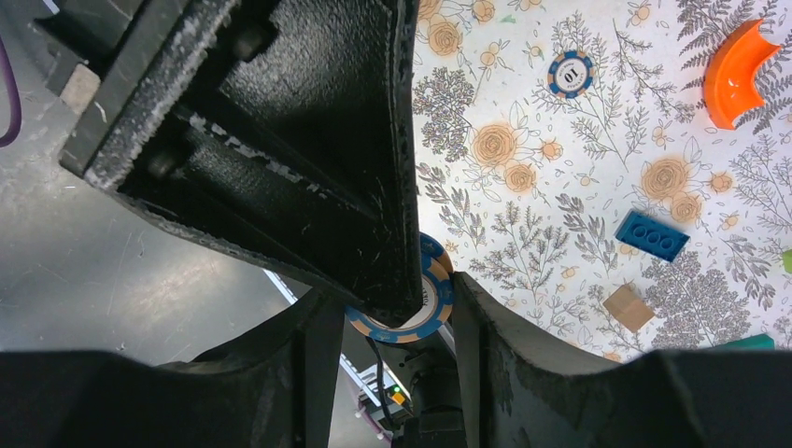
the poker chip at (570, 74) width, estimated: 4.1 cm
distance camera to the poker chip at (570, 74): 35.7 cm
